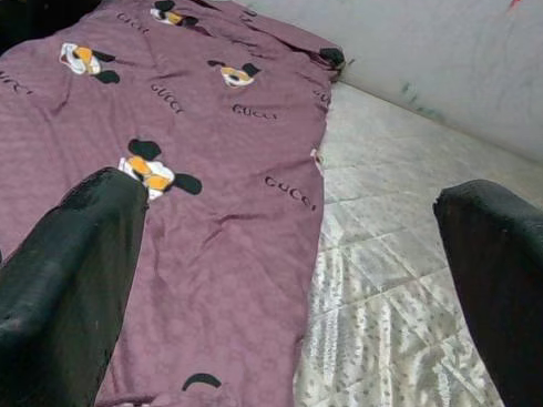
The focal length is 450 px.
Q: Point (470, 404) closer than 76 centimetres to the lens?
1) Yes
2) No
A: 1
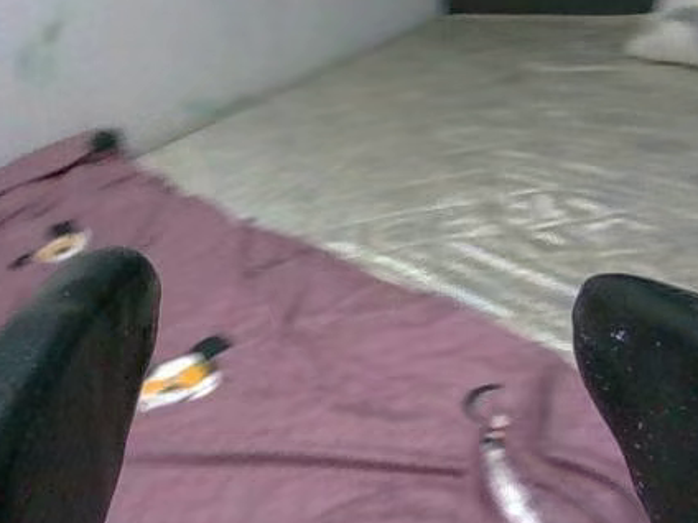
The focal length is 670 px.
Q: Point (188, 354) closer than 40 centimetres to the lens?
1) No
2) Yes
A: 1
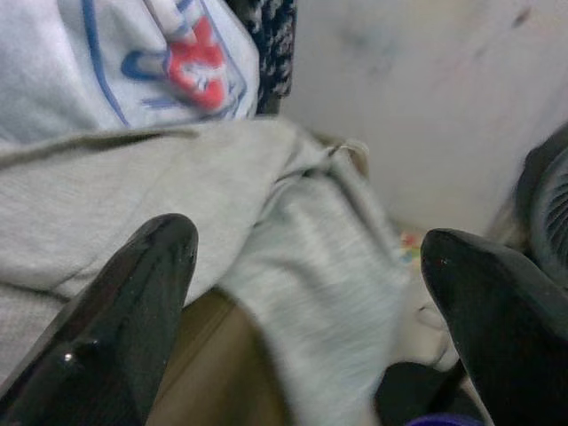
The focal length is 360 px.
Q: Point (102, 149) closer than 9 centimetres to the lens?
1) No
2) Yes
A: 1
